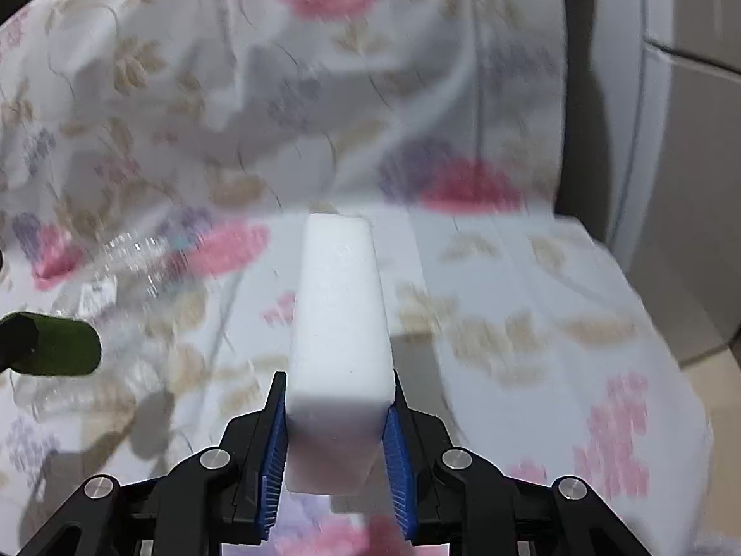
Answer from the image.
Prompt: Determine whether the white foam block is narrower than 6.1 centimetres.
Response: Yes

